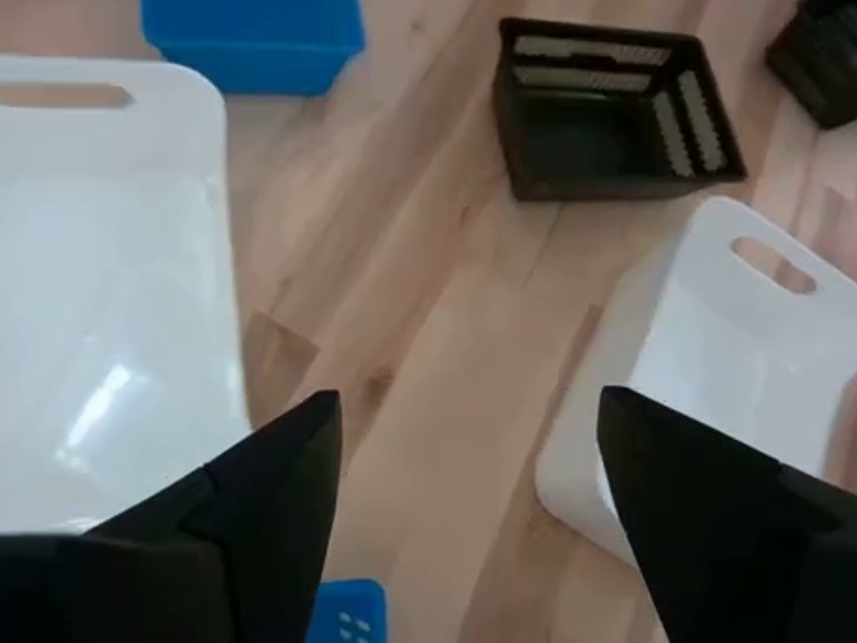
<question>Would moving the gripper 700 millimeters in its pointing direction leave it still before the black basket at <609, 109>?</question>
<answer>No.</answer>
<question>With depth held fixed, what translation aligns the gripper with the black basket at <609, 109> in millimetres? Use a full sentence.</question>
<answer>The lateral and vertical move bringing the gripper in line with the black basket at <609, 109> is 133 millimeters to the right and 42 millimeters up.</answer>
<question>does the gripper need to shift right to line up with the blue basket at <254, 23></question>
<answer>No.</answer>
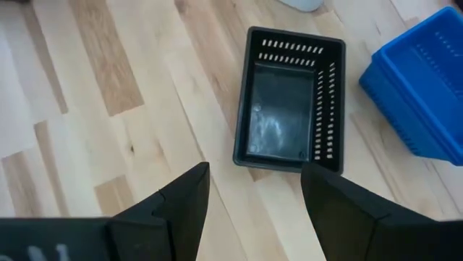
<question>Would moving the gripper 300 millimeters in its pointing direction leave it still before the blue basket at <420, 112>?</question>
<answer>No.</answer>
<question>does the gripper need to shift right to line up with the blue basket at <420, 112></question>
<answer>Yes.</answer>
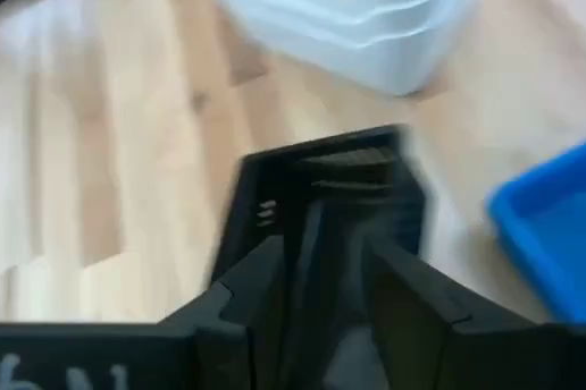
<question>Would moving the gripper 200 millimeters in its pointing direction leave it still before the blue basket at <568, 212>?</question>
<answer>No.</answer>
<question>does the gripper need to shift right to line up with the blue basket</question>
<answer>Yes.</answer>
